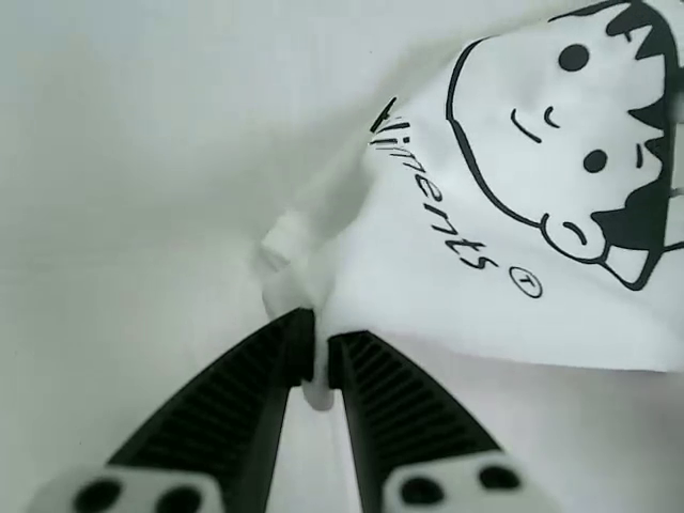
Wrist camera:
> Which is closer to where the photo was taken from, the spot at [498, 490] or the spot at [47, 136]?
Between the spot at [498, 490] and the spot at [47, 136], the one that comes first in depth is the spot at [498, 490].
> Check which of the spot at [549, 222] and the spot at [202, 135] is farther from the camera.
Looking at the spot at [549, 222] and the spot at [202, 135], the one further back is the spot at [202, 135].
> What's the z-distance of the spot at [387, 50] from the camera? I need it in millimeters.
In this image, the depth of the spot at [387, 50] is roughly 231 millimeters.
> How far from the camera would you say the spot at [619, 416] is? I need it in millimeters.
The camera sees the spot at [619, 416] at a depth of 221 millimeters.
